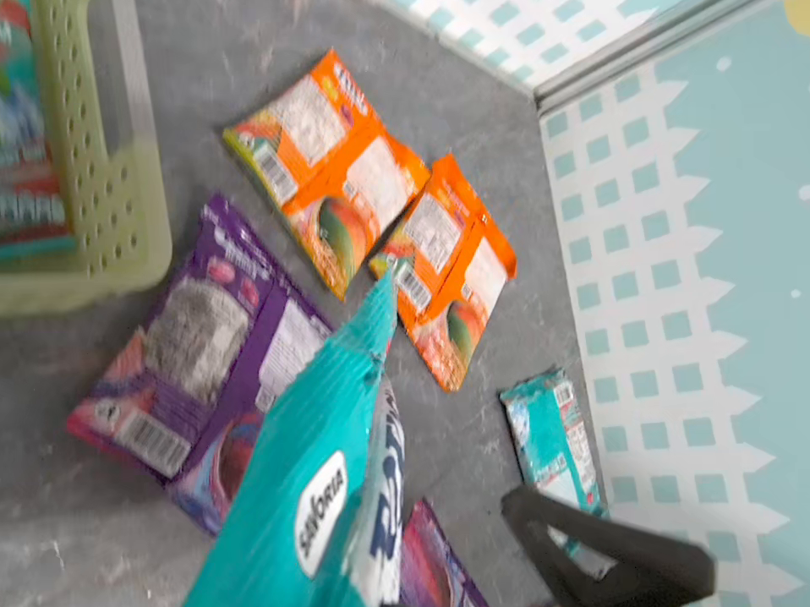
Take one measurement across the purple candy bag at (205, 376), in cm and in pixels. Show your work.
Actual size ≈ 14.8 cm
Edge pixels: (147, 468), (278, 264)
Size in the image = √((278 − 147)² + (468 − 264)²) = 242 px
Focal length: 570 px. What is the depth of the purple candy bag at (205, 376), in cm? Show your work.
Depth = focal length × actual size ÷ size in the image = 570 × 14.8 ÷ 242 = 34.9 cm
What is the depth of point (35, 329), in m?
0.286
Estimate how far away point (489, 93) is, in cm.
67.4
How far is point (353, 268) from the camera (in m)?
0.431
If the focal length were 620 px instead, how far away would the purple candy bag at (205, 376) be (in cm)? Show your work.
Depth = focal length × actual size ÷ size in the image = 620 × 14.8 ÷ 242 = 37.9 cm
